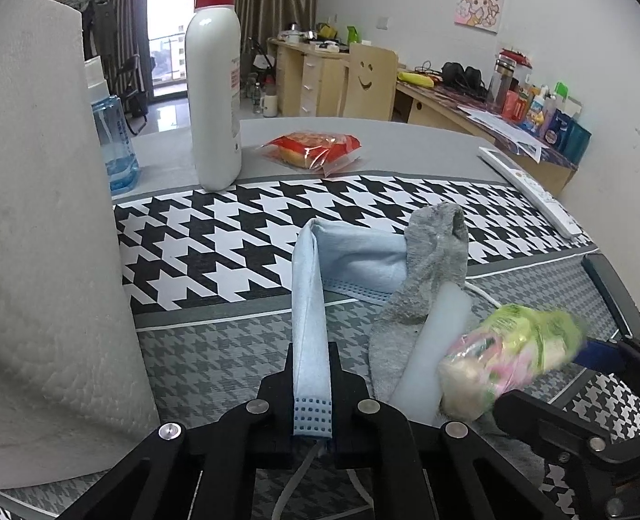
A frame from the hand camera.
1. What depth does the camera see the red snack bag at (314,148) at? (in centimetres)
roughly 23.4 centimetres
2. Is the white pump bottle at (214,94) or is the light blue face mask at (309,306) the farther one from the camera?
the white pump bottle
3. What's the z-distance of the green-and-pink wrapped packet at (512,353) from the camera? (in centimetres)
roughly 9.8 centimetres
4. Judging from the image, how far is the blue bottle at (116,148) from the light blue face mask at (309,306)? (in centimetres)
roughly 22.2 centimetres
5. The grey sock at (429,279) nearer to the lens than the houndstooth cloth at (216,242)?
yes
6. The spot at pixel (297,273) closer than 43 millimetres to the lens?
no
